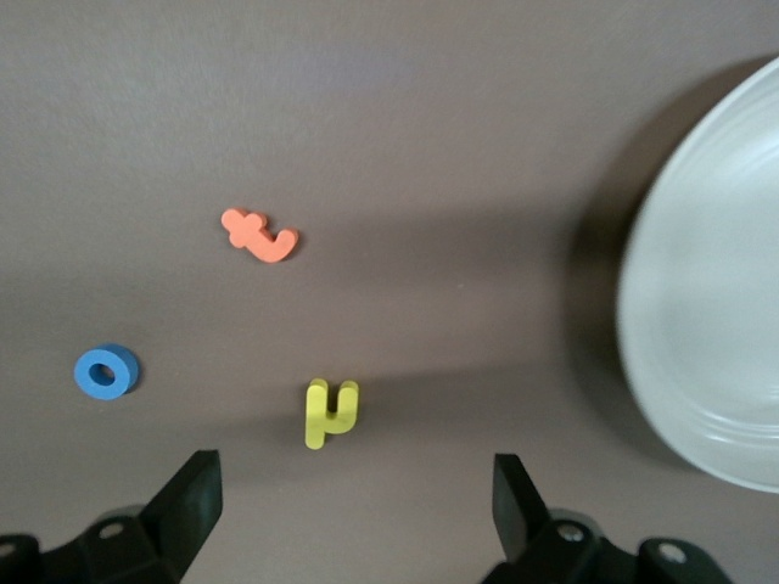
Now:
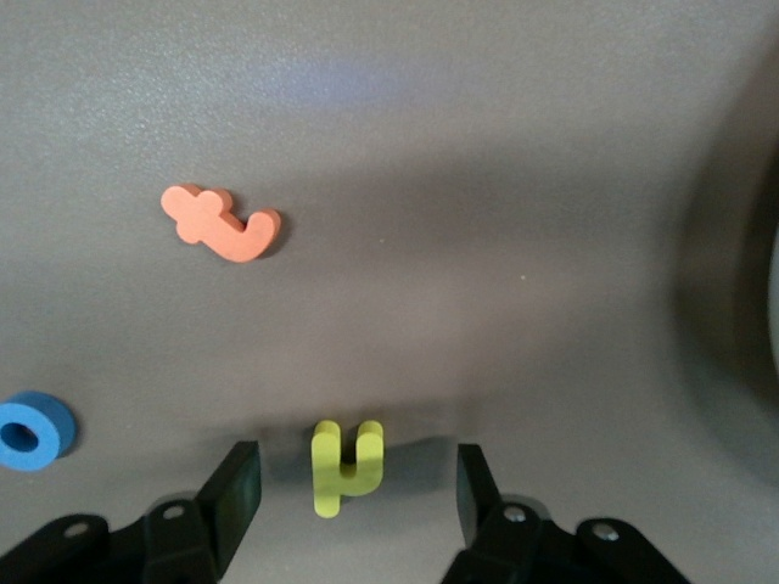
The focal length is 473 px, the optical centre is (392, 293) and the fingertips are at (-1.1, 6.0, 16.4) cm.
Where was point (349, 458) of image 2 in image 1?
[332, 407]
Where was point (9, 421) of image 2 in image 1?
[96, 362]
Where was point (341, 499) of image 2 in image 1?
[325, 436]
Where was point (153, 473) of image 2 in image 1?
[190, 411]
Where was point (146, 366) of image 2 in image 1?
[195, 331]
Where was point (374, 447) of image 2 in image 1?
[351, 399]
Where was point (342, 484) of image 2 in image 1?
[326, 424]
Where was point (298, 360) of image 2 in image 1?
[302, 333]
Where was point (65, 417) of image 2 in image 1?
[133, 363]
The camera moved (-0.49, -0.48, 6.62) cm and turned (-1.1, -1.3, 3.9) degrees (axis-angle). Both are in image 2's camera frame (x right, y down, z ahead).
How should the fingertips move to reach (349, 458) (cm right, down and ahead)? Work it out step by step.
In image 1: (332, 407)
Lens distortion: small
Corrected for the turn = (332, 407) rotated by (1.1, 1.3, -3.9) degrees = (351, 401)
Shift in y = 401 - 458 = -57 px
Pixels from centre = 401 - 293 = 108 px
Depth = (focal length * move down - pixels from centre * move ahead) / shift = (473 * (-0.48) - 108 * 6.62) / (-57) = (-227.04 - 714.96) / (-57) = -942 / (-57) = 16.5 cm
Right of the camera = (x - centre x) * depth / focal length = (349 - 392) * 16.5 / 473 = -1.5 cm
Down from the camera = (y - centre y) * depth / focal length = (458 - 293) * 16.5 / 473 = 5.8 cm
From the fingertips = (right, down, depth) - fingertips = (-1.5, 5.8, 16.5) - (-1.1, 6.0, 16.4) = (-0.4, -0.2, 0.1) cm
Between the fingers? yes
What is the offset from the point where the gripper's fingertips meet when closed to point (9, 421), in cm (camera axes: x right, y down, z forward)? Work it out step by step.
In image 1: (96, 362)
Lens distortion: small
Corrected for the turn = (96, 362) rotated by (1.1, 1.3, -3.9) degrees = (117, 371)
Shift in x = 117 - 9 = 108 px
Pixels from centre = 117 - 392 = -275 px
Depth = (focal length * move right - pixels from centre * move ahead) / shift = (473 * (-0.49) - (-275) * 6.62) / 108 = (-231.77 - (-1820.5)) / 108 = 1588.73 / 108 = 14.7 cm
Right of the camera: about -12.1 cm
Down from the camera: about 4.0 cm
From the fingertips = (right, down, depth) - fingertips = (-12.1, 4.0, 14.7) - (-1.1, 6.0, 16.4) = (-11.0, -2.0, -1.7) cm
Between the fingers? no
